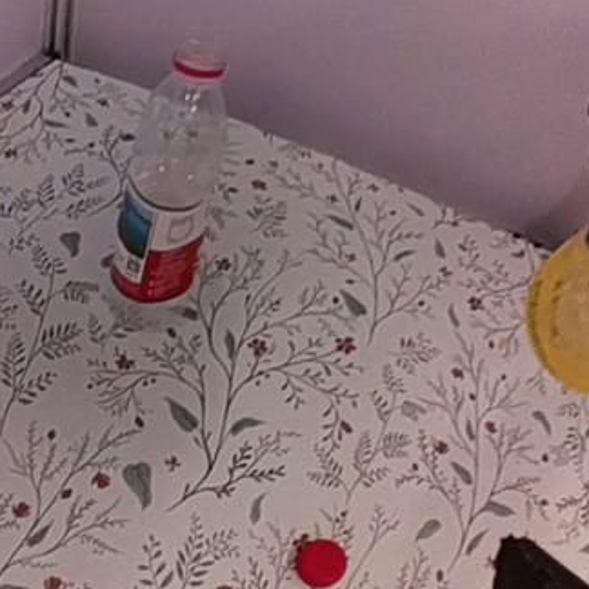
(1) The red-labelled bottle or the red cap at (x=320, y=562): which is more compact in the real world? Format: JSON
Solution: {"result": "red cap"}
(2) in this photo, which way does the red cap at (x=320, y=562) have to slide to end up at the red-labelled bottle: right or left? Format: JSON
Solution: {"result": "left"}
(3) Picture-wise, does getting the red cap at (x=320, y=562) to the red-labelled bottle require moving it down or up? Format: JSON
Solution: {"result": "up"}
